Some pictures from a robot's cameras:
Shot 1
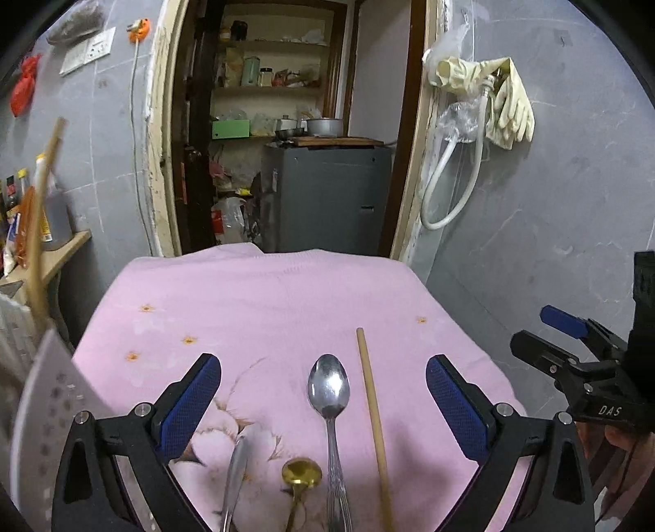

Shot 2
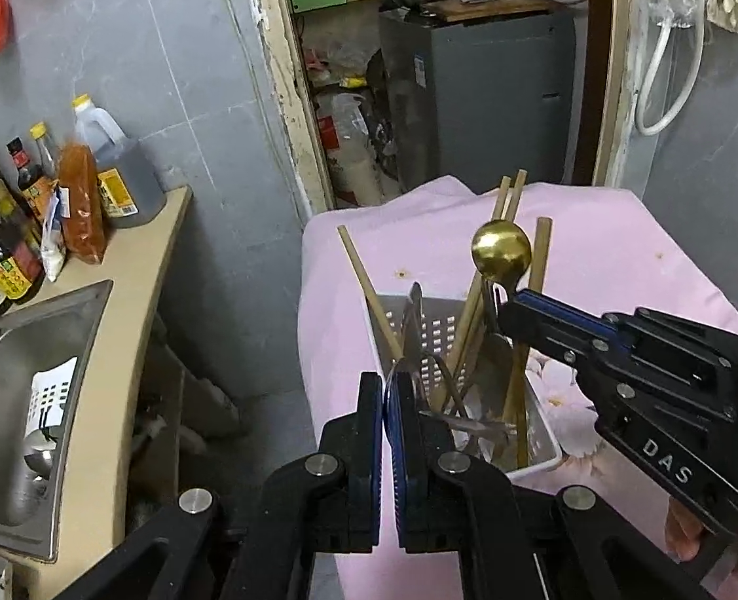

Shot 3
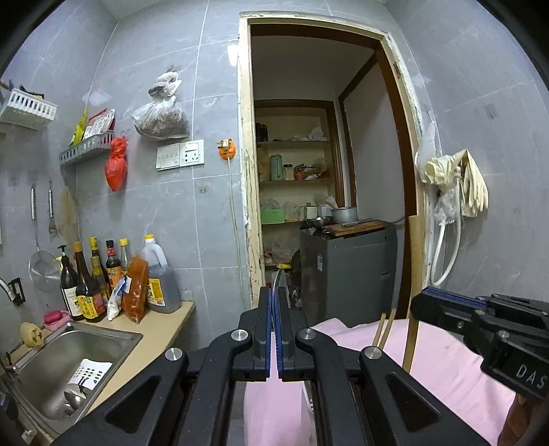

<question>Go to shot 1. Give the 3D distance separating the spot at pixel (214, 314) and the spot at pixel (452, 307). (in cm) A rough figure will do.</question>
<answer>About 73cm.</answer>
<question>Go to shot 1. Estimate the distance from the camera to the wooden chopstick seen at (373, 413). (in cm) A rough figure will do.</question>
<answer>About 19cm.</answer>
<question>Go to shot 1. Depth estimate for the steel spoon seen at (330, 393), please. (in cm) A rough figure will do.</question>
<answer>About 19cm.</answer>
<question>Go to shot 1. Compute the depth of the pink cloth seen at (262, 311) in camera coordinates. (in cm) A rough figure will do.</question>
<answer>About 27cm.</answer>
